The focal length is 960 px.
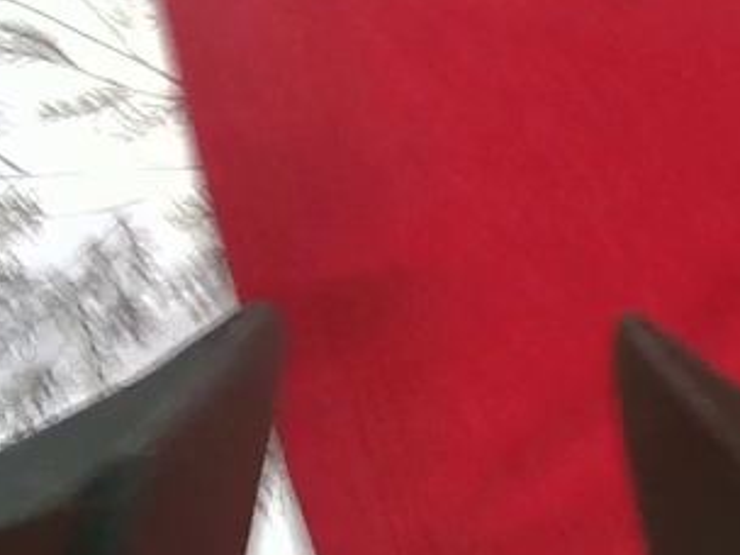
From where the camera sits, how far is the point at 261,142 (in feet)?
0.618

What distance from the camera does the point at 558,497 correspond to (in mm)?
217

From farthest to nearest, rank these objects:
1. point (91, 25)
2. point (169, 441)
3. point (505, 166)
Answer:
1. point (505, 166)
2. point (91, 25)
3. point (169, 441)

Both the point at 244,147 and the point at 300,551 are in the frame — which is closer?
the point at 244,147

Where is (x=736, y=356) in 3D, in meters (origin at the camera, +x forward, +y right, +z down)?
(0.219, 0.086, 0.019)

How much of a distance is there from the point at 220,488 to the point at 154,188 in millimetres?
84

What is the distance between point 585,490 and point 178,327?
0.098 metres

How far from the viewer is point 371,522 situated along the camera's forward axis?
0.209m

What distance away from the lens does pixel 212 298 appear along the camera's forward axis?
0.193m

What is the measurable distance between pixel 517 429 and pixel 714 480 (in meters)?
0.121

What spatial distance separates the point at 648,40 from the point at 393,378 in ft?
0.297

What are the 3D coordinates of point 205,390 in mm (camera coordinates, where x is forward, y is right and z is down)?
(109, -18, 12)

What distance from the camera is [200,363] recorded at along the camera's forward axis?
0.118 meters

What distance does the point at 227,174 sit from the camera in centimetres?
18.8

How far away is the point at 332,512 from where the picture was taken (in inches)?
8.15

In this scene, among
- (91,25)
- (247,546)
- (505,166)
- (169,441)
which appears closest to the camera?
(169,441)

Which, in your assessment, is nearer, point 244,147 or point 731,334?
point 244,147

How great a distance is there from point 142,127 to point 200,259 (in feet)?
0.091

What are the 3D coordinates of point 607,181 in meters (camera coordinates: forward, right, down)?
(0.203, 0.052, -0.021)

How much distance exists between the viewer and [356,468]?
0.206 metres

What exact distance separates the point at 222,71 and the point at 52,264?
0.049m

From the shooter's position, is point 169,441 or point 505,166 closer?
point 169,441

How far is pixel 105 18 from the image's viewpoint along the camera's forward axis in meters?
0.178
